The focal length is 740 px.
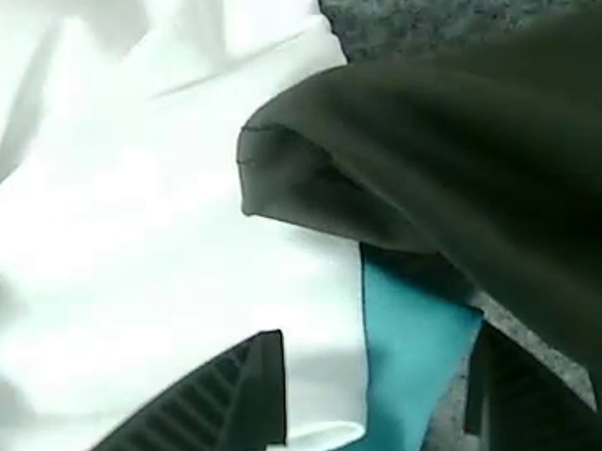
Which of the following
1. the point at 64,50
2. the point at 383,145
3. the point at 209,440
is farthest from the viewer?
the point at 64,50

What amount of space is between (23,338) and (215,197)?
0.174ft

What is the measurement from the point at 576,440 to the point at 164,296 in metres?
0.098

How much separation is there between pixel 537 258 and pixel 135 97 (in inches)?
3.67

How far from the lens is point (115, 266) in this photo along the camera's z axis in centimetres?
16.8

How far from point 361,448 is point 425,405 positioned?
1.8 cm

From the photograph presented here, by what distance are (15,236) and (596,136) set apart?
12.4 centimetres

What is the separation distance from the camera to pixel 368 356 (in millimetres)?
166

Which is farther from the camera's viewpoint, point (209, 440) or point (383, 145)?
point (383, 145)

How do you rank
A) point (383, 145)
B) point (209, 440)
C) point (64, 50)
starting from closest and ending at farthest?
point (209, 440), point (383, 145), point (64, 50)

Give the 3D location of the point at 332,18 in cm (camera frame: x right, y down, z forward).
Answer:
(0.8, -5.1, 18.3)

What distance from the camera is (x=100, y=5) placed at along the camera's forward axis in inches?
6.55

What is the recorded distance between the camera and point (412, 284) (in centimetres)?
16.7

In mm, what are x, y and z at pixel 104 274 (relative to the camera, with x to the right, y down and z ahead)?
(-44, 11, 168)

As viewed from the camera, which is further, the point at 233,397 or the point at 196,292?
the point at 196,292

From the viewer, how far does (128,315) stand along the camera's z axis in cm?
16.7

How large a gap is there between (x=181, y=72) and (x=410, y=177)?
2.40 inches

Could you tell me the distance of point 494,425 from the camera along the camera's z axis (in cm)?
10.2

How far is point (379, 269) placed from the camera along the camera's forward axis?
0.169 metres

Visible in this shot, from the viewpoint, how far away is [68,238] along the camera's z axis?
0.167 meters

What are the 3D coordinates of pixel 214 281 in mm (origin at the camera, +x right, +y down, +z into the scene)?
(-20, 13, 167)

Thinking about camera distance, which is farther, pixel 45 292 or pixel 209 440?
pixel 45 292

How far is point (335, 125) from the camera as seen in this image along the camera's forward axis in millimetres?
140
